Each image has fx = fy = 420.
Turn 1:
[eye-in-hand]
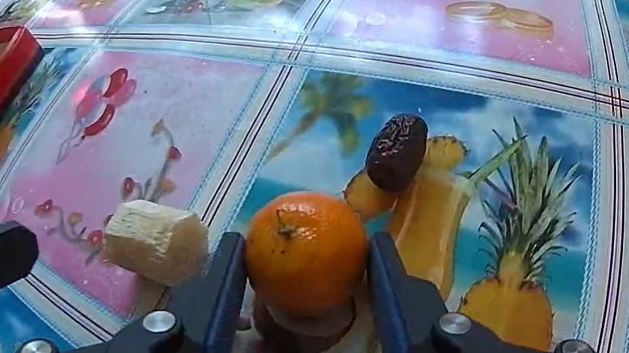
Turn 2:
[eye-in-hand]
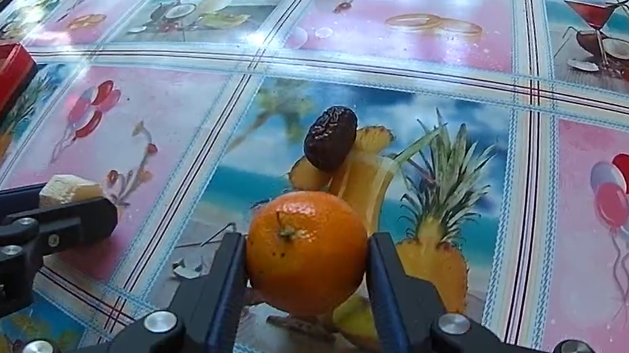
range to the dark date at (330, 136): 6.3 inches
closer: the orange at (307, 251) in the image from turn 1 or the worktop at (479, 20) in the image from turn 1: The orange
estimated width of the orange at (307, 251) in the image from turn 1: 1.3 inches
